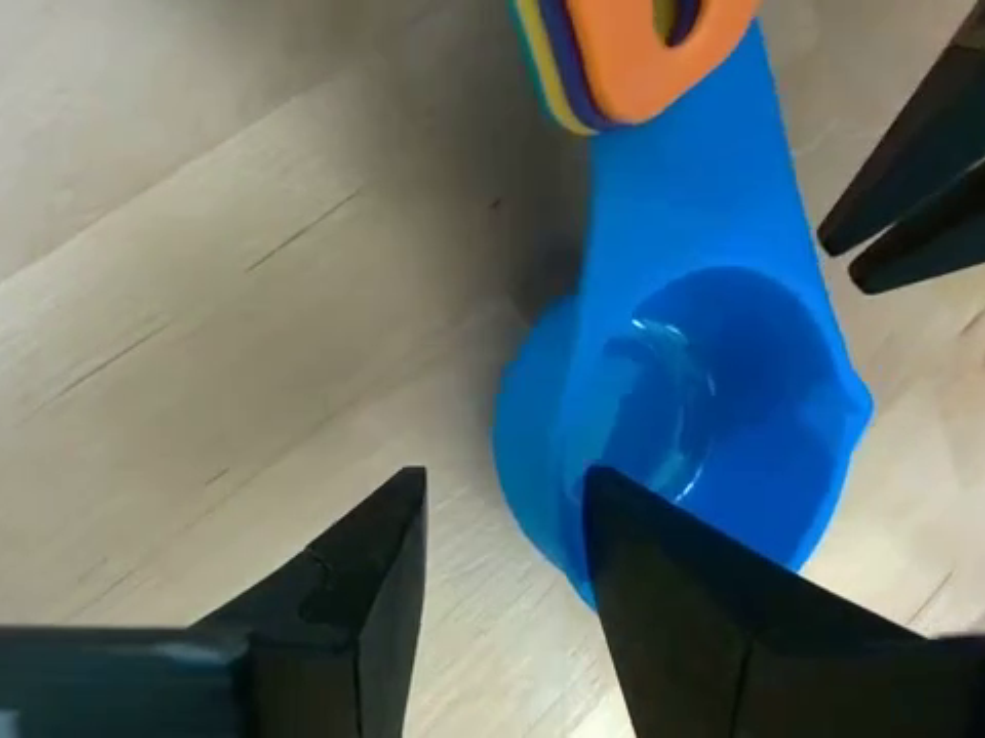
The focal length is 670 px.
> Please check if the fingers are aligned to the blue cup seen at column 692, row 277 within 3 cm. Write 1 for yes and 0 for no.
0
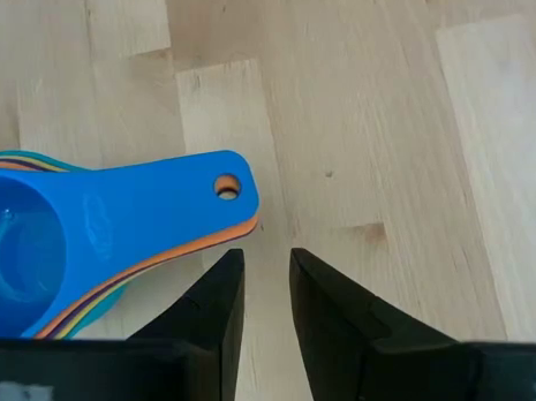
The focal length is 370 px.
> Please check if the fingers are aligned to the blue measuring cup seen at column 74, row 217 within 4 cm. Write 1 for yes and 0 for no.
0
